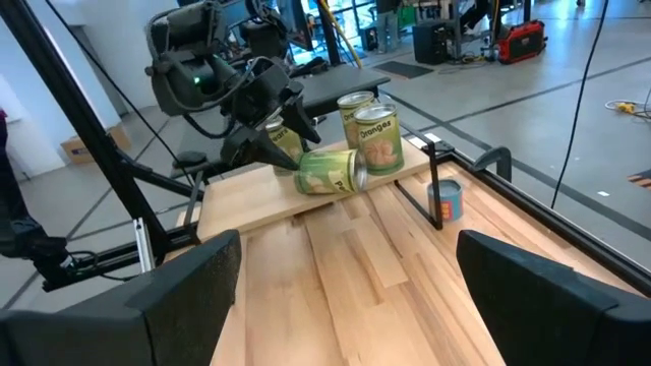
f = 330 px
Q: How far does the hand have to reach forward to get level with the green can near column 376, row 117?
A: Around 41cm forward.
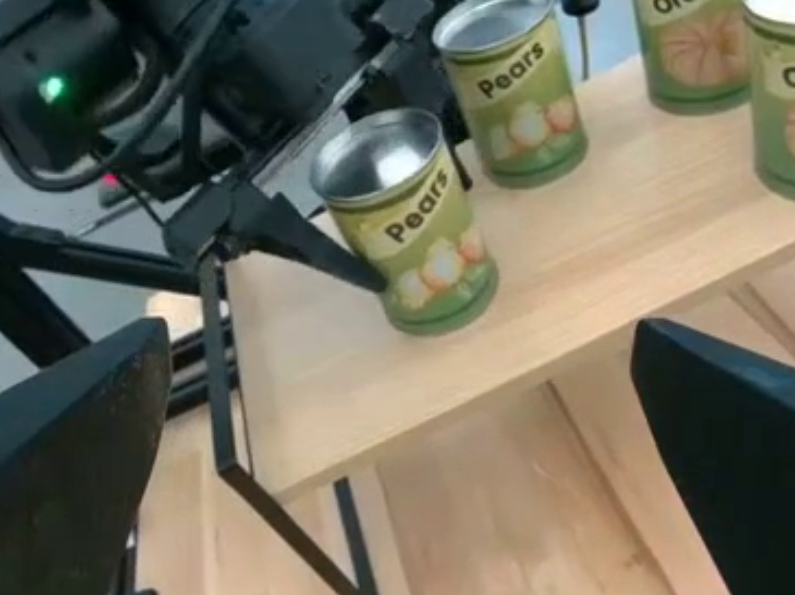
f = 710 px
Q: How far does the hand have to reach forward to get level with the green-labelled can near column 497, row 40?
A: Around 30cm forward.
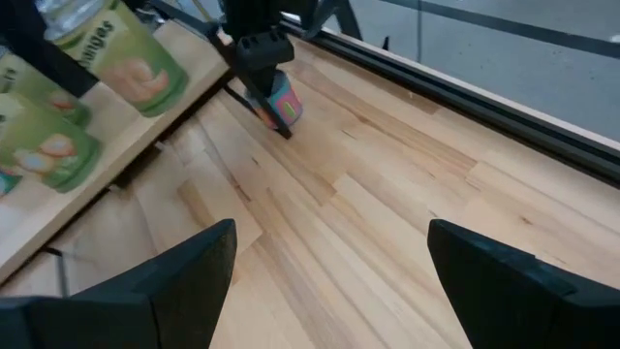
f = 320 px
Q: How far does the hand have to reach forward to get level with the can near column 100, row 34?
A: Around 18cm forward.
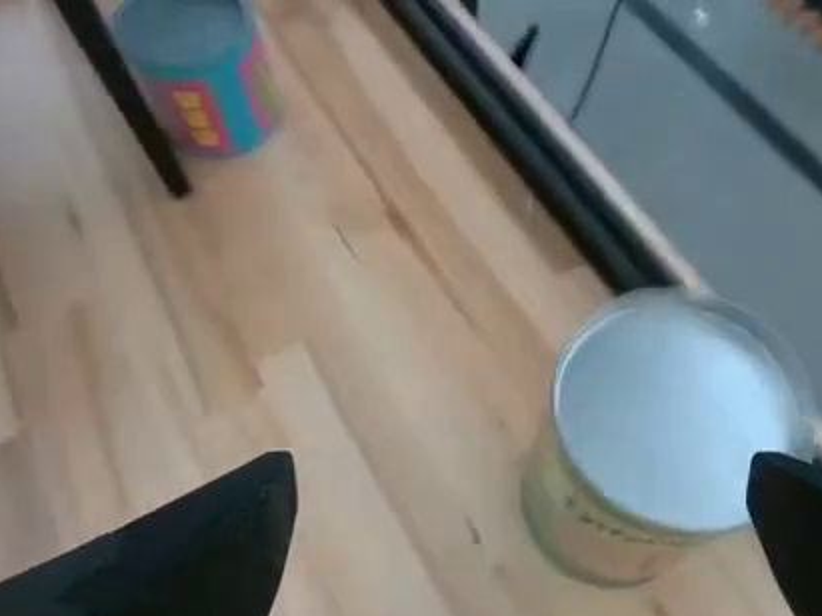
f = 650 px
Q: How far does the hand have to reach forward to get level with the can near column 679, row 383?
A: Around 7cm forward.
